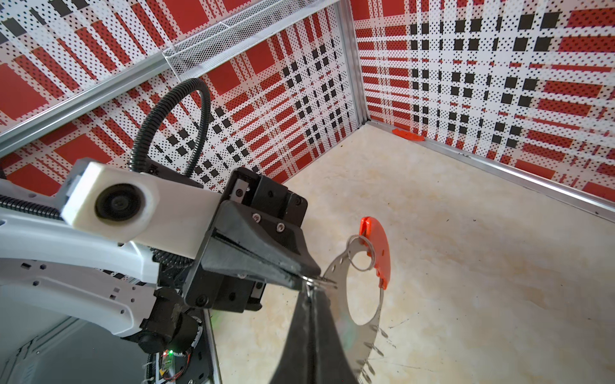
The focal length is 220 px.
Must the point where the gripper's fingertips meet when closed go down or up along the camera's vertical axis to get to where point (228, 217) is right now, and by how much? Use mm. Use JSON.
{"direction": "up", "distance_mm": 32}

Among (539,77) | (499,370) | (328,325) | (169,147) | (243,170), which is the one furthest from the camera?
(169,147)

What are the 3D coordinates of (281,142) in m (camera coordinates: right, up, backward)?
(-0.101, 0.145, -0.742)

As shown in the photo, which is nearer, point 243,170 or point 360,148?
point 243,170

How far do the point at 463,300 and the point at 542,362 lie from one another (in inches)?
4.01

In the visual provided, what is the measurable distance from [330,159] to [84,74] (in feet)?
2.04

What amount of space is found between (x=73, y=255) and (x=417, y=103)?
0.78 metres

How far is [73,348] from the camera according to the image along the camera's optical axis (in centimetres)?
56.9

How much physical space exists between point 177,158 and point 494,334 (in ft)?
2.50

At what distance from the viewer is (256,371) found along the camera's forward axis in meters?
0.39

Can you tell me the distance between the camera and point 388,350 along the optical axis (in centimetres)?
35.2

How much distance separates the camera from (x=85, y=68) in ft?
1.45

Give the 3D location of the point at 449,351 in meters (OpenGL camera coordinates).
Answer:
(0.211, -0.234, -0.328)

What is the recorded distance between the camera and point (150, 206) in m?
0.13

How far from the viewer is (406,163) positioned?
0.61 m

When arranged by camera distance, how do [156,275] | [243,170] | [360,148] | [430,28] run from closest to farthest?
[243,170] < [156,275] < [430,28] < [360,148]

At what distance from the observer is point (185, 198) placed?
0.495ft

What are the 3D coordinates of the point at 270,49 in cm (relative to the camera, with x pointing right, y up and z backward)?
(-11.2, 36.3, -60.1)

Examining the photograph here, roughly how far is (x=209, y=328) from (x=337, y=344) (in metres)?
0.52

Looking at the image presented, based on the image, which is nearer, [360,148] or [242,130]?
[242,130]

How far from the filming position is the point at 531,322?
320 mm

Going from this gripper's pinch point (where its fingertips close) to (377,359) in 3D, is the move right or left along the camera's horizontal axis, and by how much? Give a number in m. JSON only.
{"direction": "right", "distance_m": 0.108}

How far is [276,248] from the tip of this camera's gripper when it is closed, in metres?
0.04

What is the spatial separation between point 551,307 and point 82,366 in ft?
3.17

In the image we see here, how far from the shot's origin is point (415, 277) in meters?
0.41

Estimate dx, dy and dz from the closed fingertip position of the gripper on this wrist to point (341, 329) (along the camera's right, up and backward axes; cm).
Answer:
(1.9, -2.4, -2.7)

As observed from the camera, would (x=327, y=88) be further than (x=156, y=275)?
Yes
